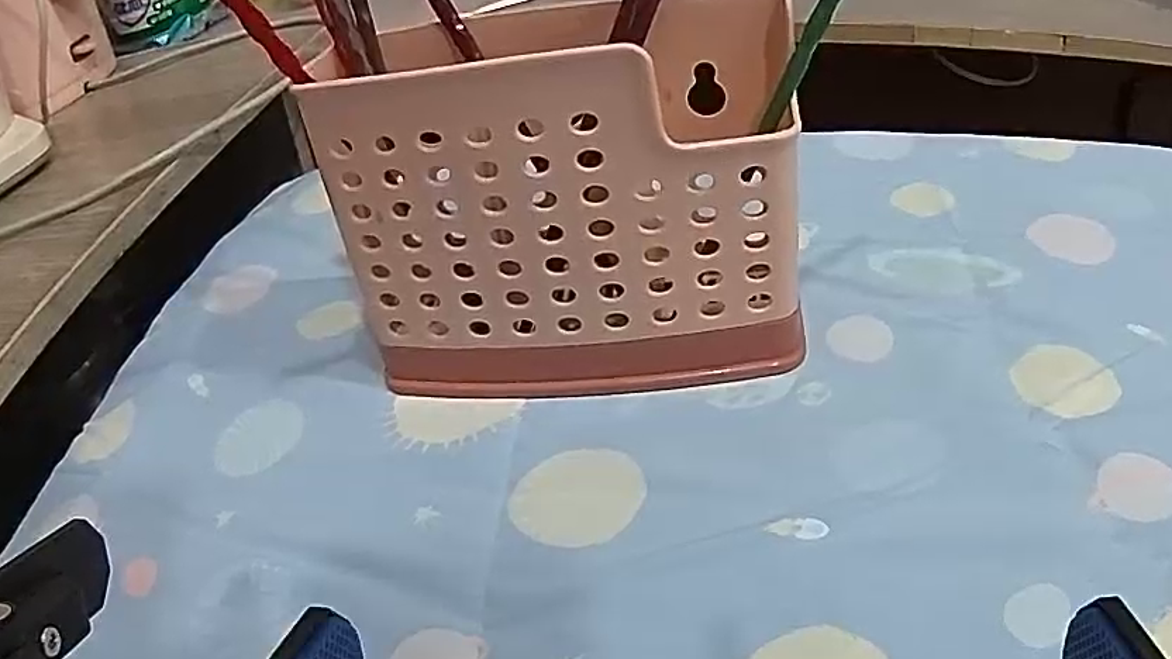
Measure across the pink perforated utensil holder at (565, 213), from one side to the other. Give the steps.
Actual span ≈ 15.9 cm
Opposite edges: (537, 8), (576, 393)
Span in pixels = √((576 − 537)² + (393 − 8)²) = 387 px
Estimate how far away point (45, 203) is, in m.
0.423
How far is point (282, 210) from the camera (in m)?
0.511
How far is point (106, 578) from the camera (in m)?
0.139
